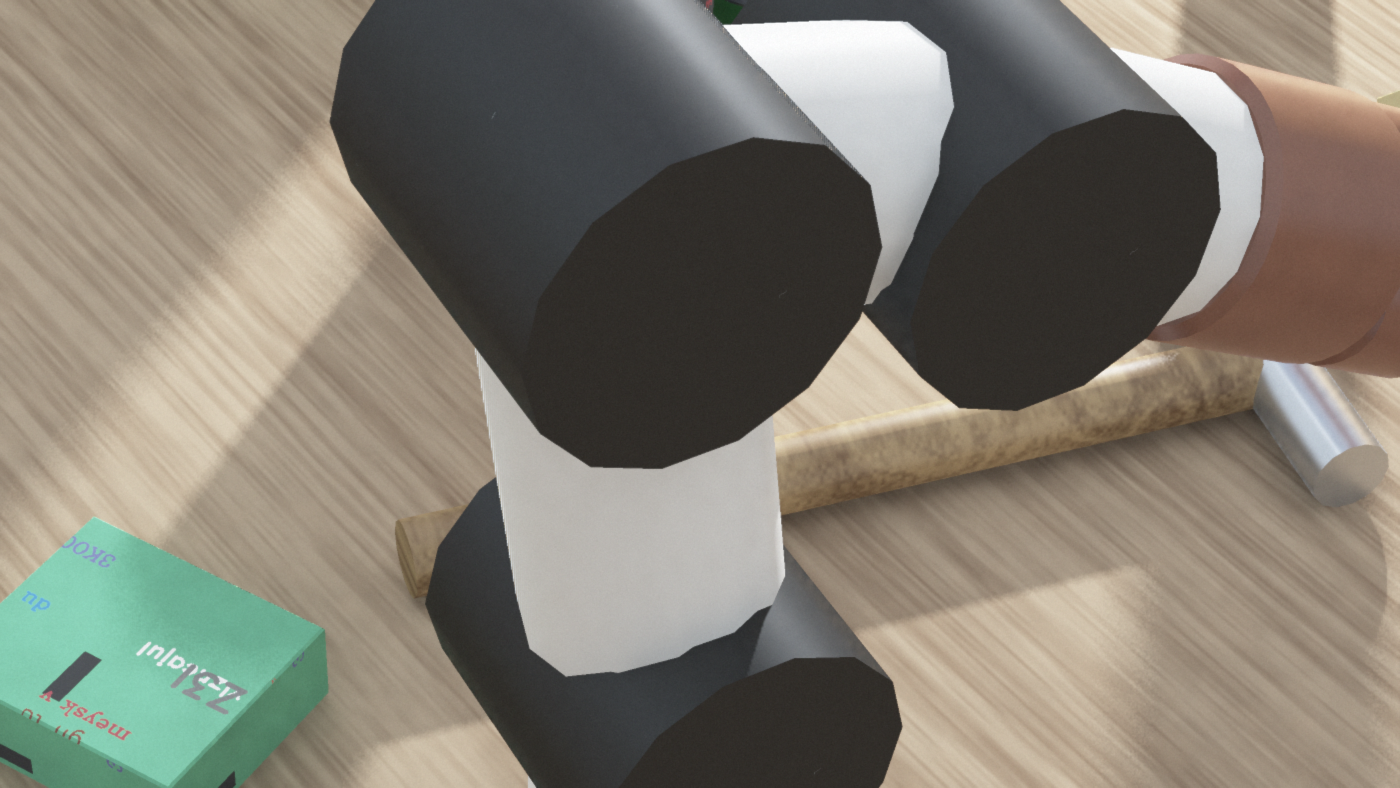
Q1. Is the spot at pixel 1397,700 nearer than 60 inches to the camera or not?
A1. Yes.

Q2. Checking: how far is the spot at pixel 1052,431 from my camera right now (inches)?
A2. 42.3

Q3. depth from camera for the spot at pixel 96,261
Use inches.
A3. 45.1

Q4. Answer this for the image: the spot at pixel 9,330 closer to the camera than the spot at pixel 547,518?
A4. No.

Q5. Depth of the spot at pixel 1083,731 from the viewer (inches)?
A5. 39.5

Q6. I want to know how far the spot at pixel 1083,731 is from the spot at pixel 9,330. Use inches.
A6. 15.1

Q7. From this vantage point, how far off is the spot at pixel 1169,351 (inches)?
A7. 43.1

